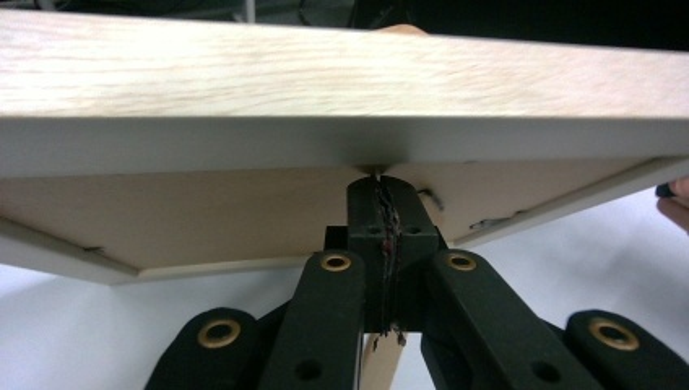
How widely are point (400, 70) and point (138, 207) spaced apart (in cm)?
10.5

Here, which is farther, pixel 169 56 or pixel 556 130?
pixel 556 130

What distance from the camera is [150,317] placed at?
0.692 feet

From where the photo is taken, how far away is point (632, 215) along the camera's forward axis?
334mm

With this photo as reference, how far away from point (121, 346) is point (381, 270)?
0.629 feet

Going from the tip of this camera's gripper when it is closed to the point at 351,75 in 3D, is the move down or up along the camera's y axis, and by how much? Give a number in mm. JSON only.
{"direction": "up", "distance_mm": 32}

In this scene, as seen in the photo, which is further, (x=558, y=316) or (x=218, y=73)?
(x=558, y=316)

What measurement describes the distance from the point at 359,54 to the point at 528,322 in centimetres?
5.9

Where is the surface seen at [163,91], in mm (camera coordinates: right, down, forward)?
(-32, -18, 62)

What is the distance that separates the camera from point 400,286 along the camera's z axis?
82 mm

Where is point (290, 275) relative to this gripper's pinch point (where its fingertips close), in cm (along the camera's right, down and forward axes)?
(-4.7, 4.8, 12.9)

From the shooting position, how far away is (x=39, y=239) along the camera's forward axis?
0.451 ft

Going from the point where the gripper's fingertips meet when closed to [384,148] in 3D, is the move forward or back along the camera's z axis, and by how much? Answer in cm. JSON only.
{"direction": "back", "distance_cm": 2.9}

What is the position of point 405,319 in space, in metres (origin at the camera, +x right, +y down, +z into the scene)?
(0.014, 0.029, 0.084)

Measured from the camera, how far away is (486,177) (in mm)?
155

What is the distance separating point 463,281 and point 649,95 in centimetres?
9.0

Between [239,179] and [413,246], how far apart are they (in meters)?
0.059

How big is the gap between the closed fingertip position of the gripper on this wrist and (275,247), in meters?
0.124

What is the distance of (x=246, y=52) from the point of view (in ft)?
0.222

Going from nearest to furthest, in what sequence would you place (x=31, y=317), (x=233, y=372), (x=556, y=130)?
(x=233, y=372), (x=556, y=130), (x=31, y=317)

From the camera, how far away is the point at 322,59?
0.233 feet

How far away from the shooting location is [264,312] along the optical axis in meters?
0.223

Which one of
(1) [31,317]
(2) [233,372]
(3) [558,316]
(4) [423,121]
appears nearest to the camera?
(2) [233,372]

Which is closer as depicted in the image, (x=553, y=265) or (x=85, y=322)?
(x=85, y=322)

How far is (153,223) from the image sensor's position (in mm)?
155

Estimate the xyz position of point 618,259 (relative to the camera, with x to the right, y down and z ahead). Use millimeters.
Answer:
(231, 54, 295)

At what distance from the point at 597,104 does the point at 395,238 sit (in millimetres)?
61
